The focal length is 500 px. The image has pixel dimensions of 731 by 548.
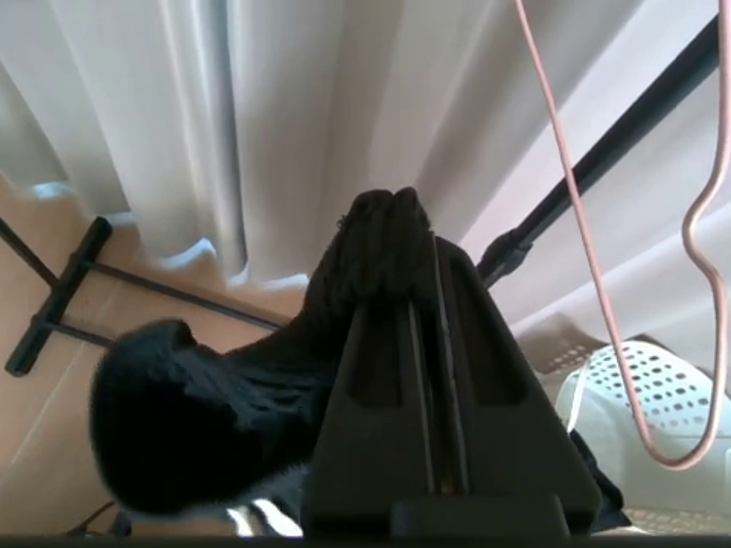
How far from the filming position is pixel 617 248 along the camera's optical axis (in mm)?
717

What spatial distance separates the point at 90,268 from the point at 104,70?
642mm

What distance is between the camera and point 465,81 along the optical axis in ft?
2.005

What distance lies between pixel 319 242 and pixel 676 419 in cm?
91.6

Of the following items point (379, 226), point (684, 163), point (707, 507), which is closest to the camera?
point (379, 226)

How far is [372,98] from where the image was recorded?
595 mm

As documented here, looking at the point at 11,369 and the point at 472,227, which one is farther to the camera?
the point at 11,369

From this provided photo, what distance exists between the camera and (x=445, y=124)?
0.687 metres

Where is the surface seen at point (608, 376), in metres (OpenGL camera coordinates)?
(0.594, -0.251, -1.183)

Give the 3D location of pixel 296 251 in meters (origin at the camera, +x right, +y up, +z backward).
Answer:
(-0.156, 0.051, -1.141)

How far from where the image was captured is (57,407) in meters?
1.093

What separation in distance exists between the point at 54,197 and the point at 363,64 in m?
1.065

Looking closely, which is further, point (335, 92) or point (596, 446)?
point (596, 446)

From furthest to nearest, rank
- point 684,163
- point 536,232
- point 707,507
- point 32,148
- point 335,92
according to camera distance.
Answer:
point 32,148 > point 707,507 > point 335,92 > point 684,163 > point 536,232

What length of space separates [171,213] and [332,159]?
483 millimetres

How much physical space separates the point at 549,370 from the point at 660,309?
1.417 feet

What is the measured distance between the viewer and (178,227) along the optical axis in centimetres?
117.0

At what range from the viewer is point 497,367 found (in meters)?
0.093

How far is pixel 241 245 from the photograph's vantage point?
3.578 ft

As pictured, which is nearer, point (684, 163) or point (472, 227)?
point (684, 163)

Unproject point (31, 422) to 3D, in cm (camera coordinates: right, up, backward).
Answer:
(-71.4, -31.8, -107.3)

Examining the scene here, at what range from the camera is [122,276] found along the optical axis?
122.5 cm

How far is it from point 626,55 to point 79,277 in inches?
47.78
